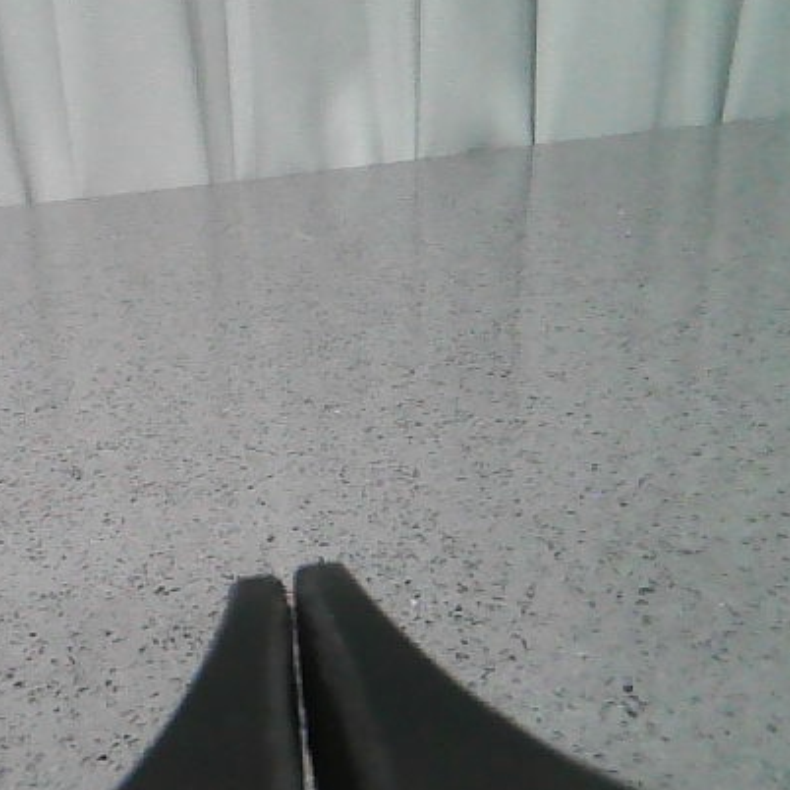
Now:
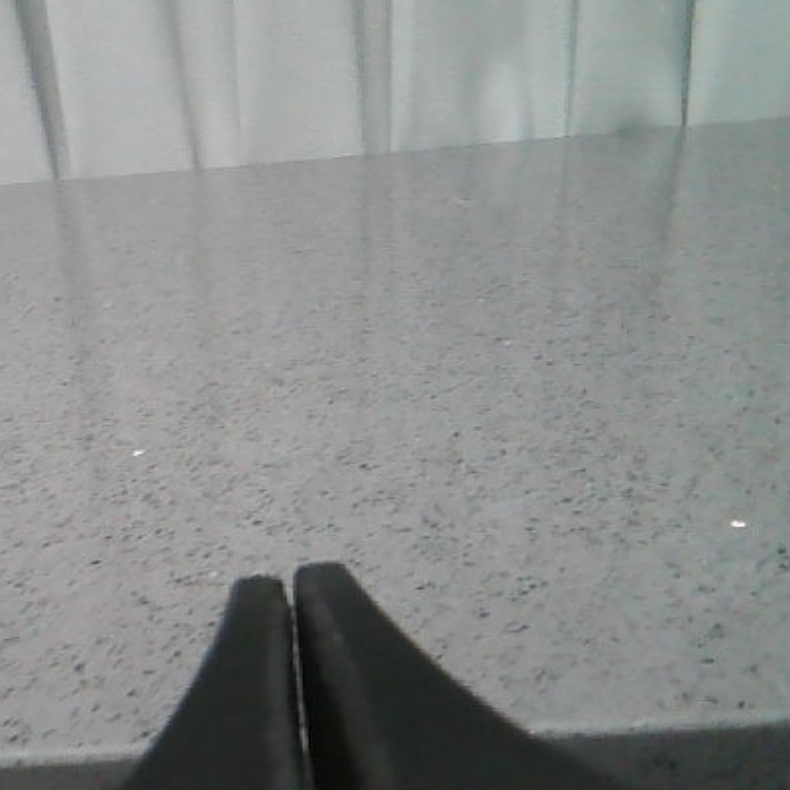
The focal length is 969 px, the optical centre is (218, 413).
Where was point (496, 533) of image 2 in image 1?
hidden
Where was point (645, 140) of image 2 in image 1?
[495, 160]
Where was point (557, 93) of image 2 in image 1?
[404, 113]
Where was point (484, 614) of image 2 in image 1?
hidden
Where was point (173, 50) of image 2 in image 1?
out of view
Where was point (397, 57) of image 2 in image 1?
[237, 79]
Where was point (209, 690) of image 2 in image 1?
on the gripper
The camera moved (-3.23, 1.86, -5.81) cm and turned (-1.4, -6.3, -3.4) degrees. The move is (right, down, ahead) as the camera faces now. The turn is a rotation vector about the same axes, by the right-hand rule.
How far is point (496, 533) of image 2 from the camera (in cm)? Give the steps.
Match in image 1: hidden, so can't triangulate
Depth ≈ 29.5 cm
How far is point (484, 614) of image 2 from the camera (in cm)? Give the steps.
Match in image 1: hidden, so can't triangulate
Depth ≈ 26.3 cm
